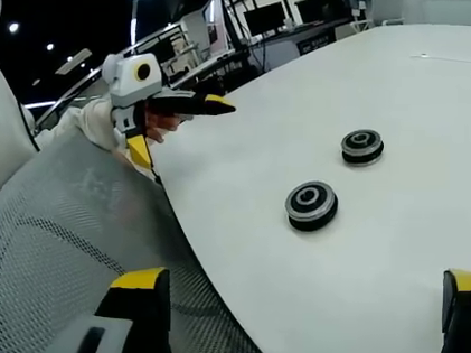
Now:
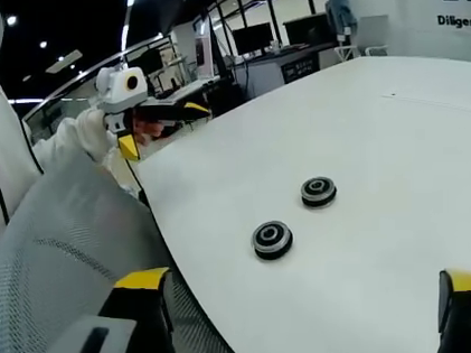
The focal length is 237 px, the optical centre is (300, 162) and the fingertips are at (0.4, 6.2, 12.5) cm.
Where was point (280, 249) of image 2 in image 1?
[322, 216]
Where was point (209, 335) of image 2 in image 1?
[230, 328]
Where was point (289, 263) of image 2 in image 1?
[331, 235]
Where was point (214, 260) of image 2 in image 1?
[237, 237]
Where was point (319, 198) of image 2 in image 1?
[364, 153]
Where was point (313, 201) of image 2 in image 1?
[357, 156]
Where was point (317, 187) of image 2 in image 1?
[360, 140]
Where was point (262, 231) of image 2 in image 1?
[298, 194]
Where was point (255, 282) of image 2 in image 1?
[288, 264]
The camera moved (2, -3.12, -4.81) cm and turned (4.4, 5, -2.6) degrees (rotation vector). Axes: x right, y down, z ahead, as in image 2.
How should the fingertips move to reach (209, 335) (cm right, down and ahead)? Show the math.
Same point in image 1: (230, 328)
Lens distortion: too large to triangulate
Estimated depth: about 17.2 cm
Right of the camera: about -8.8 cm
Down from the camera: about 16.8 cm
From the fingertips = (right, down, depth) - fingertips = (-8.8, 16.8, 17.2) - (0.4, 6.2, 12.5) = (-9.2, 10.6, 4.7) cm
Is that point where the fingertips would close? no
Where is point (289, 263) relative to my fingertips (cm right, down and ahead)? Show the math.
Same point in image 1: (331, 235)
Lens distortion: too large to triangulate
Estimated depth: about 22.4 cm
Right of the camera: about -1.1 cm
Down from the camera: about 10.3 cm
From the fingertips = (right, down, depth) - fingertips = (-1.1, 10.3, 22.4) - (0.4, 6.2, 12.5) = (-1.5, 4.1, 9.9) cm
Is that point where the fingertips would close? no
